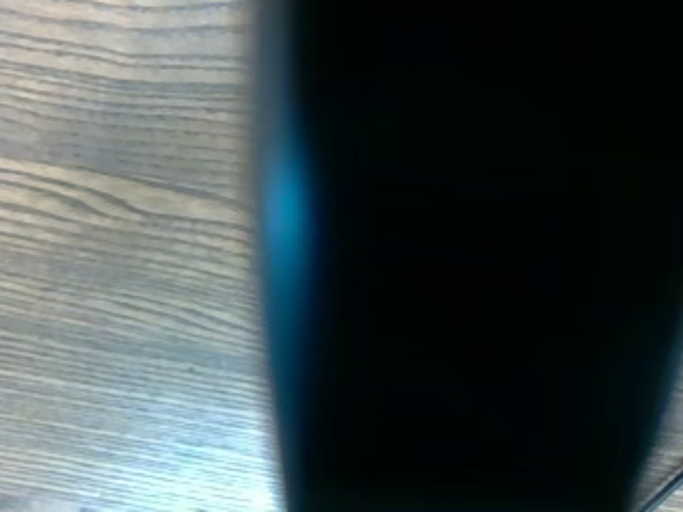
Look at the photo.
> I'd like the distance from the camera to the spot at (14, 400). Use cm.
33.2cm
> What's the camera's distance to the spot at (74, 35), in cm?
29.7cm
> How far away does the spot at (145, 364) sit from the point where this was shot, in cm?
32.7cm
> How far do you reckon the spot at (171, 89) is from the spot at (145, 364), in cm?
12.4cm
> What's the depth to the spot at (171, 89), in cm?
30.1cm
